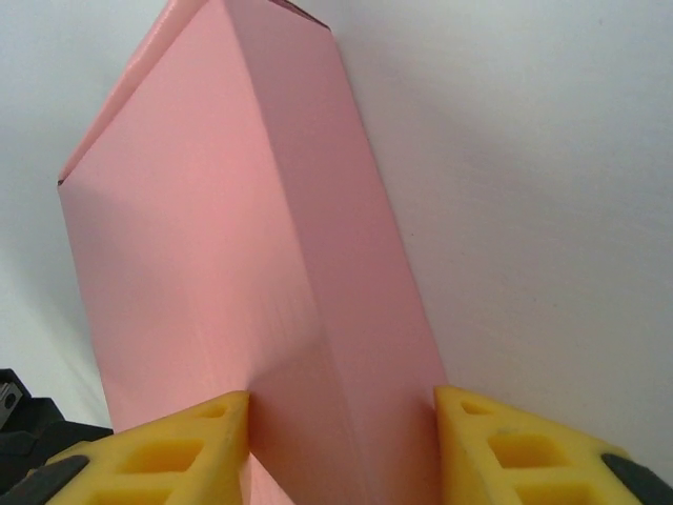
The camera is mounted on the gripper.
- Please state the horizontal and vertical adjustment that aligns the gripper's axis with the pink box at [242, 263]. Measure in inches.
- left 0.8 in; up 1.3 in
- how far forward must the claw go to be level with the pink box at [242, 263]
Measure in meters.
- 0.006 m
